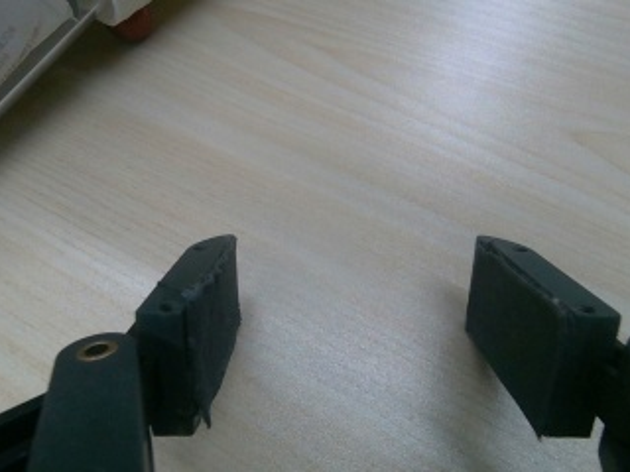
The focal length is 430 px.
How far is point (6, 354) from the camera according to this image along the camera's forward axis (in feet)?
0.34

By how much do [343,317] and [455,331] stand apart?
0.091 ft

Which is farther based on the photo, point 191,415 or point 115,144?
point 115,144

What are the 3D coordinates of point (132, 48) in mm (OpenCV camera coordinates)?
(-69, -71, 161)

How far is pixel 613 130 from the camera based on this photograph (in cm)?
14.0

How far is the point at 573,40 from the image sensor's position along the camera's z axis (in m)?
0.16

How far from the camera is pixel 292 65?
0.510 ft

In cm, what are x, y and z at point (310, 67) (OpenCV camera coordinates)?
(-0.2, -6.1, 15.5)

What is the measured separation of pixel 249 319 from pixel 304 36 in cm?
11.4

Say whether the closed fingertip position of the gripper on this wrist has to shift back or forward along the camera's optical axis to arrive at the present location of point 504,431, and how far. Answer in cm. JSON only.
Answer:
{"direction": "back", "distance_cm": 1.8}

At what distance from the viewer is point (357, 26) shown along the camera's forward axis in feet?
0.55

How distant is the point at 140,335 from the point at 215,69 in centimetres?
11.8

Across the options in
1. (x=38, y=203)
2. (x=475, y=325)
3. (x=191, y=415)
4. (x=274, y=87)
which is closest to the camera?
(x=191, y=415)

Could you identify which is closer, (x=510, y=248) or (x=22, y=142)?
(x=510, y=248)

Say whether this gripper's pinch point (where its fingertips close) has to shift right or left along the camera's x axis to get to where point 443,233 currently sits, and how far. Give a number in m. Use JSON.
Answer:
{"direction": "right", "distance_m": 0.027}

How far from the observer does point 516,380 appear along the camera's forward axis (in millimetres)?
74

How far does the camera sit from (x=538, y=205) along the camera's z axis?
0.12m

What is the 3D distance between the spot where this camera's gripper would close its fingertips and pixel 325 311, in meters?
0.01

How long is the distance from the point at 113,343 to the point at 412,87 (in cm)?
12.8

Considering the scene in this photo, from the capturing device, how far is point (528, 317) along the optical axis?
0.07m

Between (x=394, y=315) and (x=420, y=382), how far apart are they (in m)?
0.02

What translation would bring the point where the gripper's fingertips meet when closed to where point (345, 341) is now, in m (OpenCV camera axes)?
(-0.001, 0.019, -0.008)

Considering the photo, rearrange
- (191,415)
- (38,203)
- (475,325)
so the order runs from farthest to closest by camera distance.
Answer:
(38,203), (475,325), (191,415)

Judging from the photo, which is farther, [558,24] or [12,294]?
[558,24]

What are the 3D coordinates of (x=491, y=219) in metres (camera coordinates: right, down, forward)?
(0.050, -0.005, 0.122)

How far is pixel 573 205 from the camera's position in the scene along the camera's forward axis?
0.12 meters
